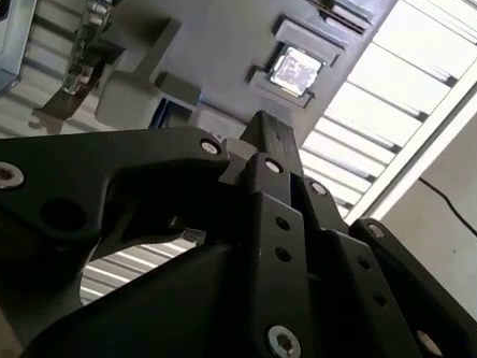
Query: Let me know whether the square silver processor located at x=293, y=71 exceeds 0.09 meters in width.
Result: No.
